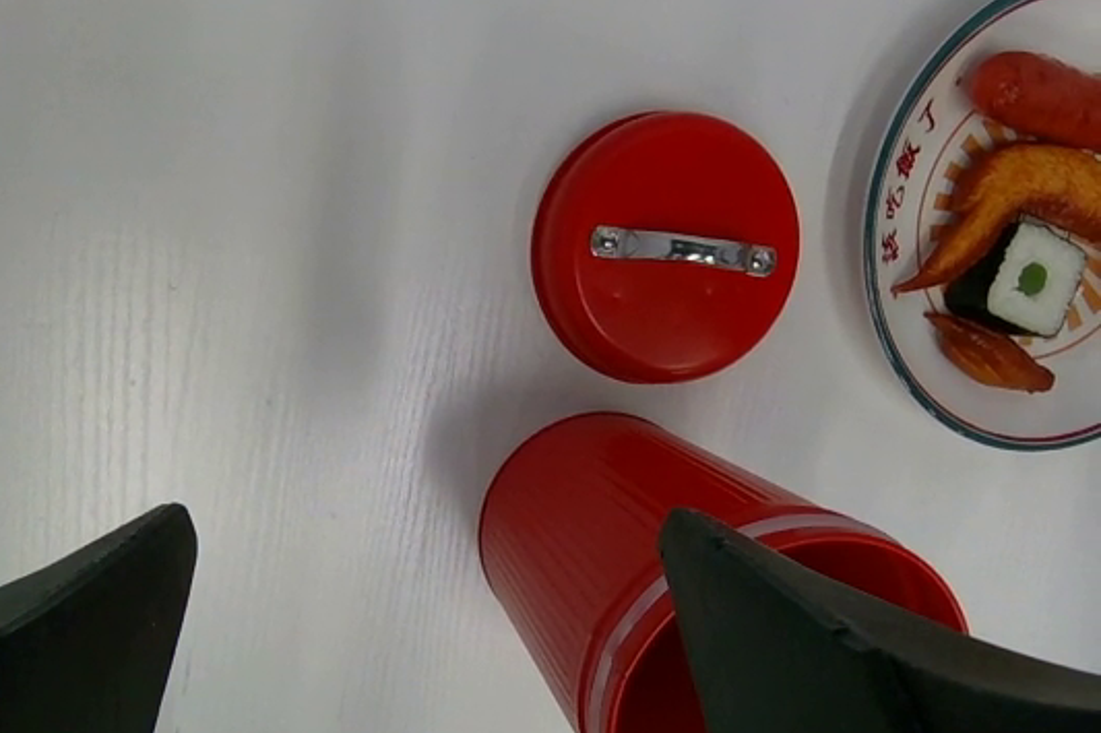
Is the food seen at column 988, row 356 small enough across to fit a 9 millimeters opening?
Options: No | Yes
No

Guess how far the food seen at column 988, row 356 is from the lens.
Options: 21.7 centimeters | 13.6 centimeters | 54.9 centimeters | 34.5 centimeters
34.5 centimeters

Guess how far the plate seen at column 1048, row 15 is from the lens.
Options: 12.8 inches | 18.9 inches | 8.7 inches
12.8 inches

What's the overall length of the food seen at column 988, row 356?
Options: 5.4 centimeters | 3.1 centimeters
5.4 centimeters

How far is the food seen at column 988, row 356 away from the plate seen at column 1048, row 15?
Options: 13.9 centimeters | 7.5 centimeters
13.9 centimeters

